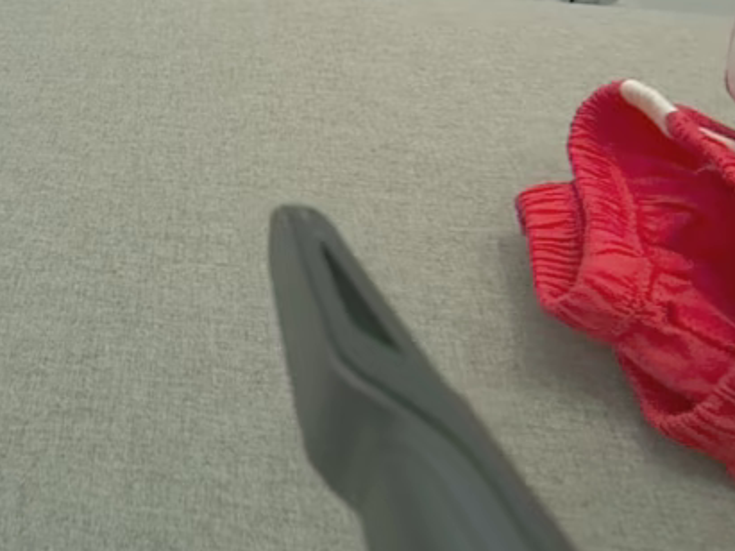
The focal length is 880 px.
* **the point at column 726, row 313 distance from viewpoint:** 27 centimeters.
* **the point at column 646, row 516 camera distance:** 26 centimeters.
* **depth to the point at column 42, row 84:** 36 centimeters.
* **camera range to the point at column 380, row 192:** 34 centimeters.
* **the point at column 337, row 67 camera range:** 41 centimeters.
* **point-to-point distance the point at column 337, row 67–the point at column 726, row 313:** 20 centimeters.
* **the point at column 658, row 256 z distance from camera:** 28 centimeters.
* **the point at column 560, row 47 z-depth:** 47 centimeters.
